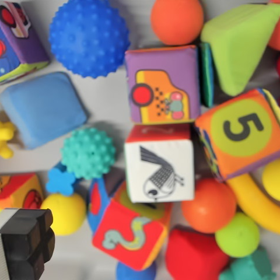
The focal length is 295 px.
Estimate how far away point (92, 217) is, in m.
0.392
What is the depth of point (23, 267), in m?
0.095
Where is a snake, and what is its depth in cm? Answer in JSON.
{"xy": [136, 238], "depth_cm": 36.5}
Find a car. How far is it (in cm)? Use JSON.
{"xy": [162, 83], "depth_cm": 30.5}
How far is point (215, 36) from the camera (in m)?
0.298
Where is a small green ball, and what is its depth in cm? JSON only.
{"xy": [237, 235], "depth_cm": 38.8}
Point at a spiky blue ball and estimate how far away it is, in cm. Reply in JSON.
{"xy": [89, 37], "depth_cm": 29.4}
